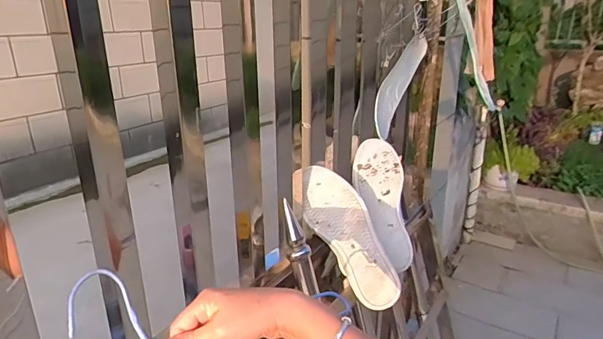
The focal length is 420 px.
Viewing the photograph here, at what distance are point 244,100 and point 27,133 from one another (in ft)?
0.823

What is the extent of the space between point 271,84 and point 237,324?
381 millimetres

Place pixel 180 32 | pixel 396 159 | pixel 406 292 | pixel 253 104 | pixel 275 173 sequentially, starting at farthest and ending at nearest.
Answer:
pixel 406 292, pixel 396 159, pixel 275 173, pixel 253 104, pixel 180 32

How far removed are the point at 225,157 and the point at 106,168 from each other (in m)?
0.208

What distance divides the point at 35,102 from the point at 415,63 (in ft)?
2.508

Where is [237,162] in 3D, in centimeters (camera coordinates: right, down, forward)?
(-8.9, -1.0, 58.5)

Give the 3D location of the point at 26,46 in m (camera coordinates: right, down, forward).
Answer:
(-0.226, -0.101, 0.345)

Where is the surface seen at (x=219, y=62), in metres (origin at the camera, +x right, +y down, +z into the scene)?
(-0.106, -0.138, 0.540)

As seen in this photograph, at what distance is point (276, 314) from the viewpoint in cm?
36.4

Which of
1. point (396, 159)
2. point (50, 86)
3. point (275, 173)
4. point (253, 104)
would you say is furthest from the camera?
point (396, 159)

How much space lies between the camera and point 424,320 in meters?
1.090

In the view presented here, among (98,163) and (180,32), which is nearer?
(98,163)

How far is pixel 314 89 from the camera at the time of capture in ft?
2.398

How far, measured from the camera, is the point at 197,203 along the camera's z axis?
50.5cm

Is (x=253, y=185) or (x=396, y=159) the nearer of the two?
(x=253, y=185)

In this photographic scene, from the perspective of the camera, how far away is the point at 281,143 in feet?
2.193

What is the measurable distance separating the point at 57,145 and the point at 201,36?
24.0 centimetres

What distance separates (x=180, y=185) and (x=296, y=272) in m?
0.252

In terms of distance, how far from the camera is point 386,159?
2.813ft

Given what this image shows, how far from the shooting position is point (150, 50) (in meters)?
0.440

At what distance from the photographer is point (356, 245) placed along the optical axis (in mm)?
708

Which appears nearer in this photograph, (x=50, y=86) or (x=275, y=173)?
(x=50, y=86)

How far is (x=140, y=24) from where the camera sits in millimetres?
427
